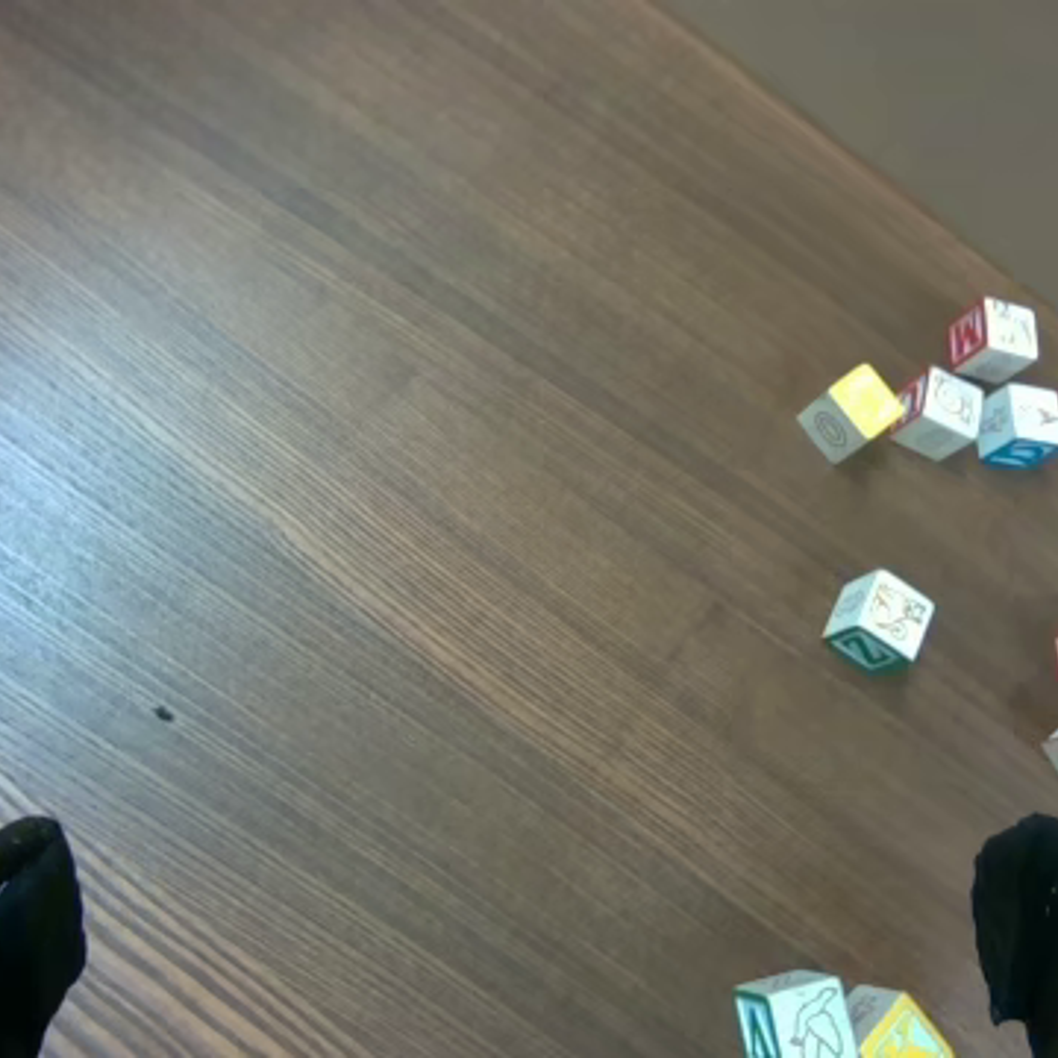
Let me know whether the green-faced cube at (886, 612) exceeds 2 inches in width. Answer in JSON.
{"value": false}
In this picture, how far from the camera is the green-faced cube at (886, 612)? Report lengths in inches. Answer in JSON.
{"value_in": 15.9}
